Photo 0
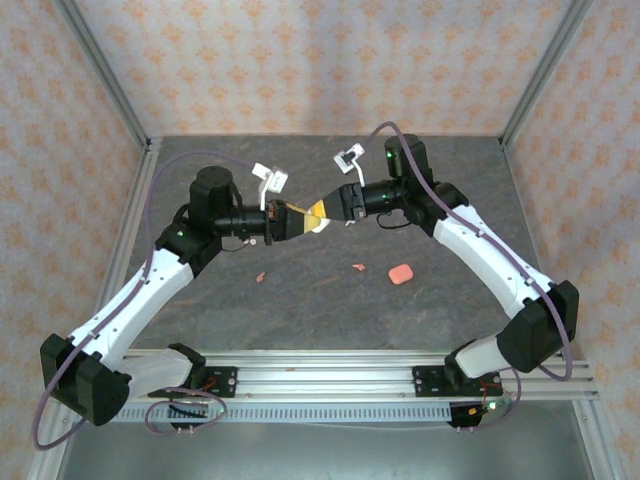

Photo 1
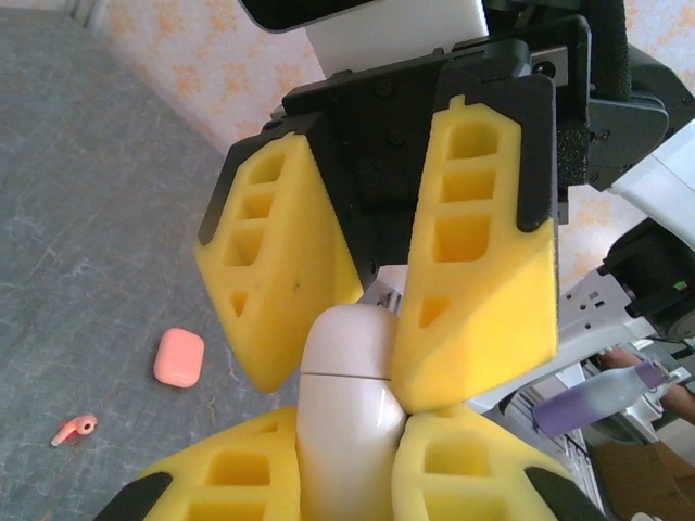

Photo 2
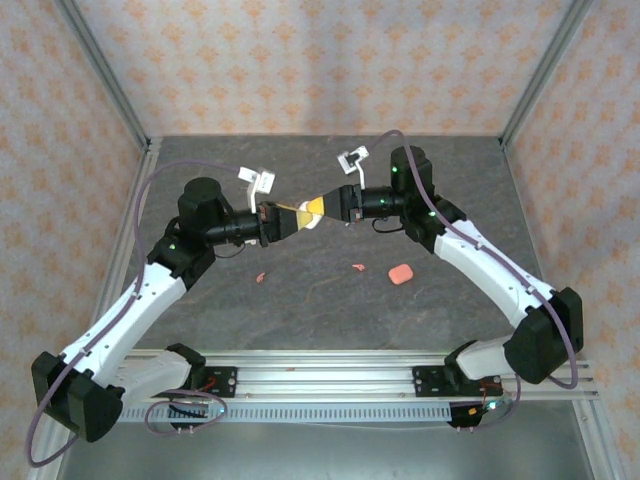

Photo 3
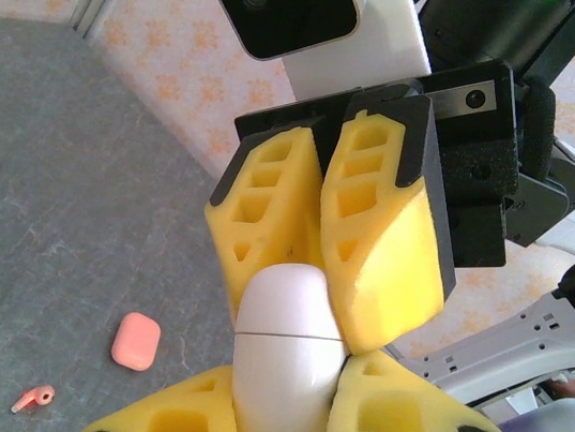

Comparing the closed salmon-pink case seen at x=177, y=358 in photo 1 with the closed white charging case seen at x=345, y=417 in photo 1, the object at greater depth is the closed salmon-pink case.
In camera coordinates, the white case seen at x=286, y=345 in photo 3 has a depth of 7cm.
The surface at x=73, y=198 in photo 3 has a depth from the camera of 51cm.
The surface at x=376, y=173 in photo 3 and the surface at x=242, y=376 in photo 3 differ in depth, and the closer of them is the surface at x=242, y=376 in photo 3.
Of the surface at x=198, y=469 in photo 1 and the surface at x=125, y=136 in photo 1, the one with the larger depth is the surface at x=125, y=136 in photo 1.
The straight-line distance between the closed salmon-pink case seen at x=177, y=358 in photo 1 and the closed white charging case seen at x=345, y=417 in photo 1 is 39cm.
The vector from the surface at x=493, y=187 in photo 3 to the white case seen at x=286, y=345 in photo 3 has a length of 10cm.
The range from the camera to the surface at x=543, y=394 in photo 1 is 93cm.
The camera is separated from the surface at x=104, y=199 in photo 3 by 55cm.
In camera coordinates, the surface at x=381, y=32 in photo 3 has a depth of 14cm.
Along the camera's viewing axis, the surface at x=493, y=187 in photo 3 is 14cm out.
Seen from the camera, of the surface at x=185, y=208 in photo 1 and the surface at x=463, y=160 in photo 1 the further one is the surface at x=185, y=208 in photo 1.
